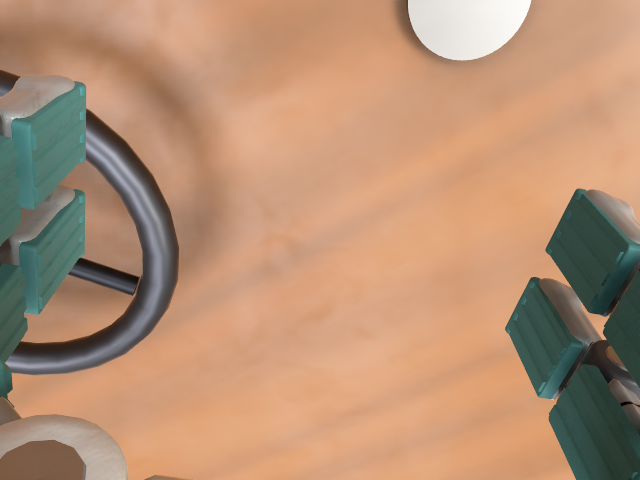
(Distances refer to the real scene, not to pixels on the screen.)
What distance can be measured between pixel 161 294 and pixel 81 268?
3.2 centimetres

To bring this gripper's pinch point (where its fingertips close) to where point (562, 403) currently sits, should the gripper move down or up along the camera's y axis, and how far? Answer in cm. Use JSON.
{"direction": "down", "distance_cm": 4.3}

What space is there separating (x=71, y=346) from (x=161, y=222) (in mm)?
78

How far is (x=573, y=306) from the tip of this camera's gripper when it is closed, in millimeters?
69

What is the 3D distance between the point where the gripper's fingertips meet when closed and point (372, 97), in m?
0.096

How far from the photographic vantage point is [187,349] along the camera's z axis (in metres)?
0.297

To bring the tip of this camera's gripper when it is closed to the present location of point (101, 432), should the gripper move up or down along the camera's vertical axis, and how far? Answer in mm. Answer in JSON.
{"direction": "down", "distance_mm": 23}

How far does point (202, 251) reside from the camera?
0.265m

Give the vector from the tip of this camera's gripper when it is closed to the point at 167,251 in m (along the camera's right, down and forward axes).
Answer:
(-0.057, 0.009, 0.063)

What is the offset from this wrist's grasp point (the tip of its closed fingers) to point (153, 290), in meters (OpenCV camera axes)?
(-0.065, 0.025, 0.070)

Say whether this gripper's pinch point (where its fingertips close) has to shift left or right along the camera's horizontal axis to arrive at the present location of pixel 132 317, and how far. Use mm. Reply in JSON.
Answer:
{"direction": "left", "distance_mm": 76}

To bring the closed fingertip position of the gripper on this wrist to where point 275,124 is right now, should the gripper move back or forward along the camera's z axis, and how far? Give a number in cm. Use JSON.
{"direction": "forward", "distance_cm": 8.4}

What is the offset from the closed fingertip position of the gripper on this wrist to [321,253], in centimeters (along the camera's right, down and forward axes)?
(0.0, 1.2, 11.7)

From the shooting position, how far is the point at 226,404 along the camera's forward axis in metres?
0.319

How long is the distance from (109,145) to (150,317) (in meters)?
0.072

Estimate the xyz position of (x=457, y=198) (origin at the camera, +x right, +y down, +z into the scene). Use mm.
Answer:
(61, -18, 251)

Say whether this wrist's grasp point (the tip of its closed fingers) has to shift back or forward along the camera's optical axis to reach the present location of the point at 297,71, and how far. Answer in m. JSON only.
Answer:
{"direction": "forward", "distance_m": 0.073}

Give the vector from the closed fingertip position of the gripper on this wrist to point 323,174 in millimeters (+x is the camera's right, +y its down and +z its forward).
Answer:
(1, -23, 96)

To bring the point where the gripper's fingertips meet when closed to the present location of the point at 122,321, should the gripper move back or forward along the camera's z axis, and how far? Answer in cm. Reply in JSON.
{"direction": "forward", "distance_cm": 8.2}

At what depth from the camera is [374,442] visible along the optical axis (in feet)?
1.101
